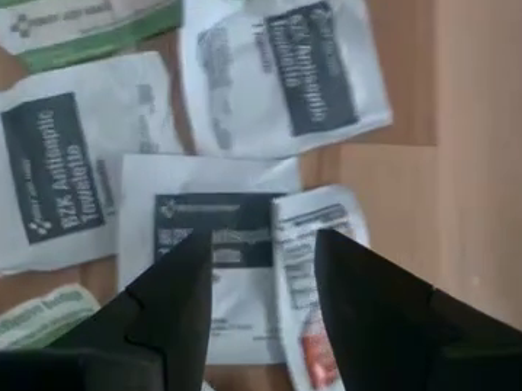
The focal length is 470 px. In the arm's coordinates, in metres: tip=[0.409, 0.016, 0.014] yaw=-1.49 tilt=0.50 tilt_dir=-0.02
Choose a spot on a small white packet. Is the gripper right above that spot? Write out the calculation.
Small white packet: at (47, 130)
Spot straight below the gripper: (262, 243)
Gap right in the picture ≈ -0.057 m
Gap up in the picture ≈ 0.029 m
Picture right, in the arm's axes = (cos(yaw), sin(yaw)) = (cos(-1.49), sin(-1.49)) = (0.081, -0.997)
Picture up, in the arm's axes = (-sin(yaw), cos(yaw)) = (0.997, 0.081)
Move = gap right * picture right + gap up * picture up = -0.057 * (0.081, -0.997) + 0.029 * (0.997, 0.081) = (0.024, 0.059) m
Goal = tip + move = (0.409, 0.016) + (0.024, 0.059) = (0.433, 0.075) m
Length of the move = sqrt(0.024^2 + 0.059^2) = 0.064 m
Lined up (within 0.02 m)? 0.064 >= 0.02, so no
